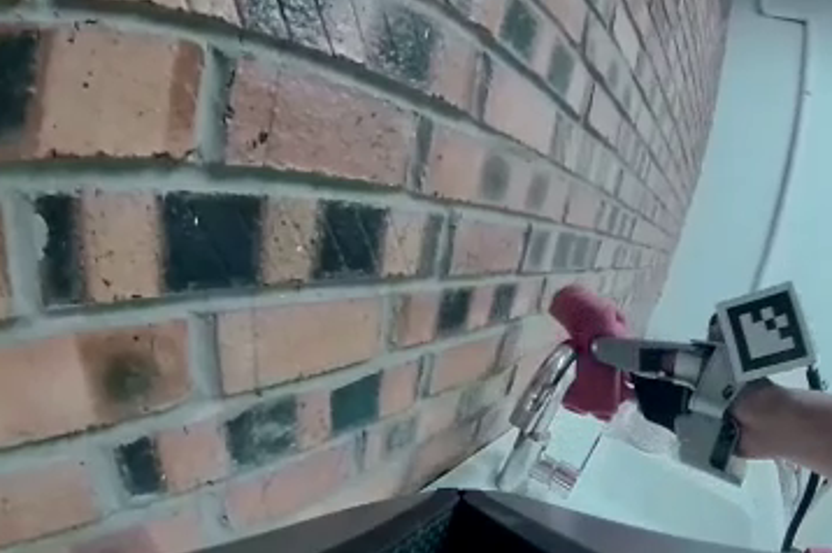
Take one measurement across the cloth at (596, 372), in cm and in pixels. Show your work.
True size ≈ 13.1 cm
Endpoints: (584, 290), (603, 419)
Size in the image = √((603 - 584)² + (419 - 290)²) = 130 px
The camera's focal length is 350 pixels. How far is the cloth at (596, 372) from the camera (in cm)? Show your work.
Distance from the camera = focal length · true size / size in the image = 350 · 13.1 / 130 = 35.3 cm
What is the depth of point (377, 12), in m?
0.143
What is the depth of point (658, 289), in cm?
133.3
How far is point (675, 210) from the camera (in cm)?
101.1
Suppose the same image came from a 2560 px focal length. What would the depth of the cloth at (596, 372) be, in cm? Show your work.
Distance from the camera = focal length · true size / size in the image = 2560 · 13.1 / 130 = 258.0 cm
